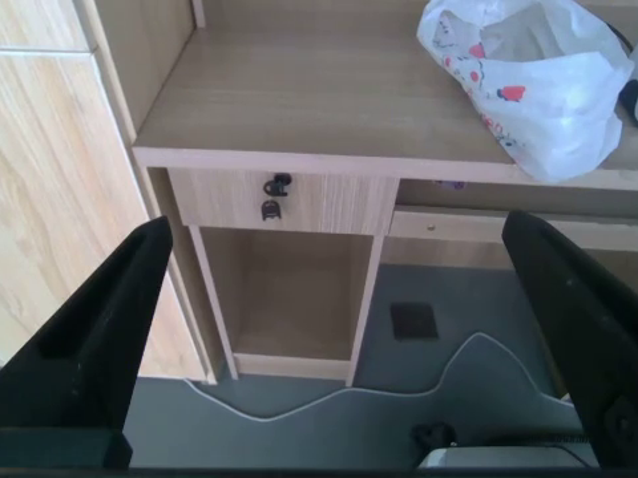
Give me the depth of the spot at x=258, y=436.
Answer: Somewhere near 92.6 centimeters.
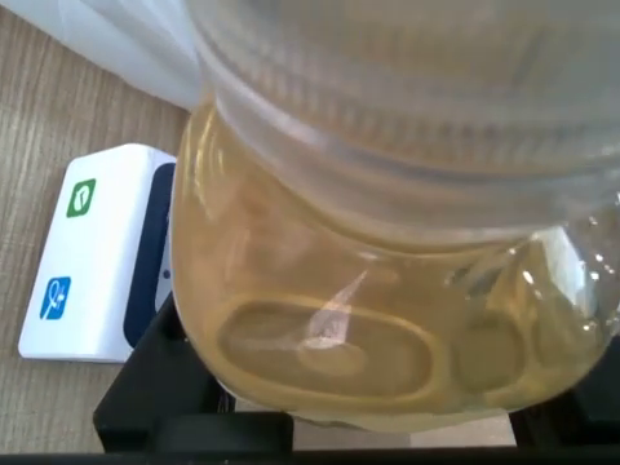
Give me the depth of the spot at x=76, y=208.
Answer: Somewhere near 18.3 centimeters.
